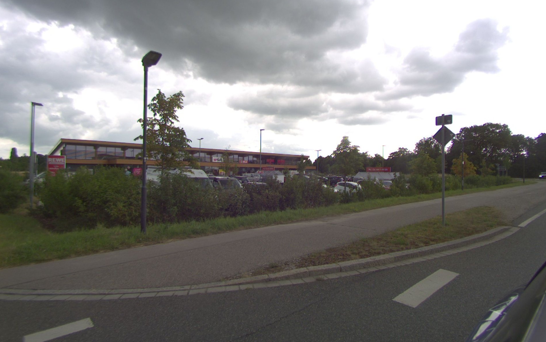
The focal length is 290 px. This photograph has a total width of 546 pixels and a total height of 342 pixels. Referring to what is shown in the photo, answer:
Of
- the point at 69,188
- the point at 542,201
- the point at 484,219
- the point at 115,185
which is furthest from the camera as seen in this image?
the point at 542,201

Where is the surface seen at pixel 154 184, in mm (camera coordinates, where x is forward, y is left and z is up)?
(11109, 4641, -508)

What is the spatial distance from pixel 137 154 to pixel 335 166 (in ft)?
43.6

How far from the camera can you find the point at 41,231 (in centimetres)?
883

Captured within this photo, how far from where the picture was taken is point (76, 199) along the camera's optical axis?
10317 millimetres

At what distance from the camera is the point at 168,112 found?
11.4 m

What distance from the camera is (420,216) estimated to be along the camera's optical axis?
997 centimetres

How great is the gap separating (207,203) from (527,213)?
10824 millimetres

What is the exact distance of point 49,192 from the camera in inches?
387

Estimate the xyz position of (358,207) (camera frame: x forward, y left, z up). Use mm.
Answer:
(12160, -3575, -1458)

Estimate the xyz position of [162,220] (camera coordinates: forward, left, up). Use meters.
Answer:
(10.32, 4.01, -1.71)

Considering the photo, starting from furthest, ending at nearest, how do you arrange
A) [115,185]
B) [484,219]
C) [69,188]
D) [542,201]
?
1. [542,201]
2. [69,188]
3. [115,185]
4. [484,219]

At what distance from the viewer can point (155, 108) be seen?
11.7 metres

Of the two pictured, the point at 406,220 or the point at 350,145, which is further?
the point at 350,145

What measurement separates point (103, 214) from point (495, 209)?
1445 centimetres

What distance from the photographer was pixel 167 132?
1177 cm

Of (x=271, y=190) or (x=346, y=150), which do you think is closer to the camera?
(x=271, y=190)

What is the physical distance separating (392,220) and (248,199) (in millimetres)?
7199

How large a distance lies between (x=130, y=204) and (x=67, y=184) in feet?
8.27

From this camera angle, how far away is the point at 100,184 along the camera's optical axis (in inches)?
387

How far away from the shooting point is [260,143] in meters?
41.2

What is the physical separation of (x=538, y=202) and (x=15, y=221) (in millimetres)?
22036

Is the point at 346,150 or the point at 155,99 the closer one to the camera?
the point at 155,99
